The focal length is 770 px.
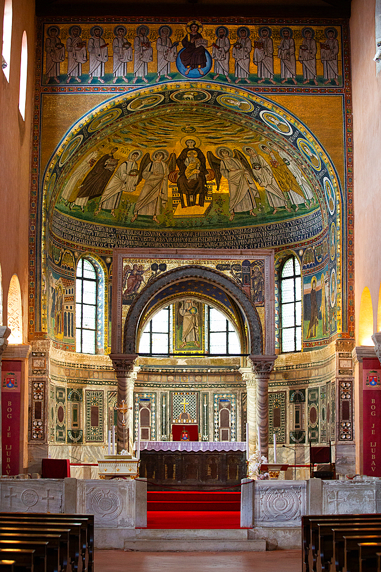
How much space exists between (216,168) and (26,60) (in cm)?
818

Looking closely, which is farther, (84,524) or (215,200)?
(215,200)

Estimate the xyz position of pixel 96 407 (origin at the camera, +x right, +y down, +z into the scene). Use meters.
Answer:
(-3.31, 4.26, 26.88)

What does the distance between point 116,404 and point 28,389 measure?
4004mm

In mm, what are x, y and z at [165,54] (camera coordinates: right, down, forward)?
(-765, -7051, 23297)

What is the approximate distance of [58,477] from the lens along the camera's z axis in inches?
785

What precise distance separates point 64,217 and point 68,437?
24.5 feet

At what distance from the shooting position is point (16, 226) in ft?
67.8

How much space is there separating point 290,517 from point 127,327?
11.0 m

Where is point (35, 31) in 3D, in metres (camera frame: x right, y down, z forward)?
(-4.70, -7.70, 23.22)

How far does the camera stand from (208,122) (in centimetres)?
2566

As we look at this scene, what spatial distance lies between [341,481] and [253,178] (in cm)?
1372

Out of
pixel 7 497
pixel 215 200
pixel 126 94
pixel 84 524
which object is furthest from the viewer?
pixel 215 200

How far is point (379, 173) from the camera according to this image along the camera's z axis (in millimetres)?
19766

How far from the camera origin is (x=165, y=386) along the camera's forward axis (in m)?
29.0

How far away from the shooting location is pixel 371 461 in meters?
21.0

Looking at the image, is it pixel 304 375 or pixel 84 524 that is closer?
pixel 84 524

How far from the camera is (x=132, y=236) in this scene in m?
28.0

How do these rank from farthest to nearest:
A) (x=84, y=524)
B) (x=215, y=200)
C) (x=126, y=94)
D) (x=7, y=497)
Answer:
(x=215, y=200) > (x=126, y=94) > (x=7, y=497) > (x=84, y=524)

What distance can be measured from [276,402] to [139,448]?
7.12 meters

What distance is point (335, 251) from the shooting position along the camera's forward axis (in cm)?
2323

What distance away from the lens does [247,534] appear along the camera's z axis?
1628 centimetres
